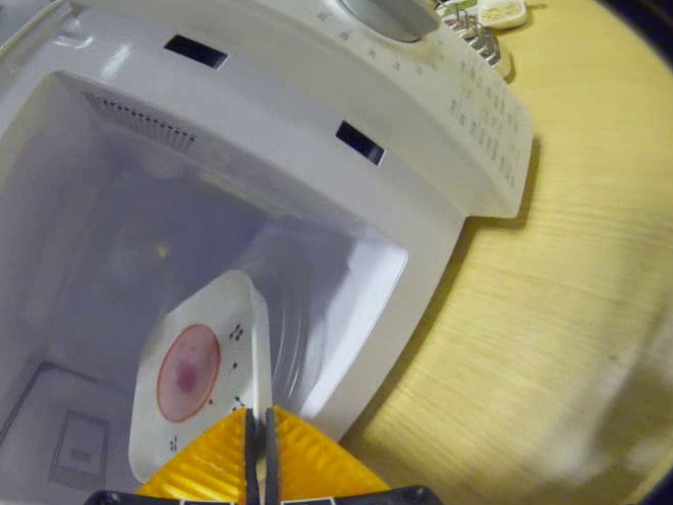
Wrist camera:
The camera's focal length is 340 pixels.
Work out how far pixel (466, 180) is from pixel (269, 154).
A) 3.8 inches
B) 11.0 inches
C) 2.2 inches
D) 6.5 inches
A)
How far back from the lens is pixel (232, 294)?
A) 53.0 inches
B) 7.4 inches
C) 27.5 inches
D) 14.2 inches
B)
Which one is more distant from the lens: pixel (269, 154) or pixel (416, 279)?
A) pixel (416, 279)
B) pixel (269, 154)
A)
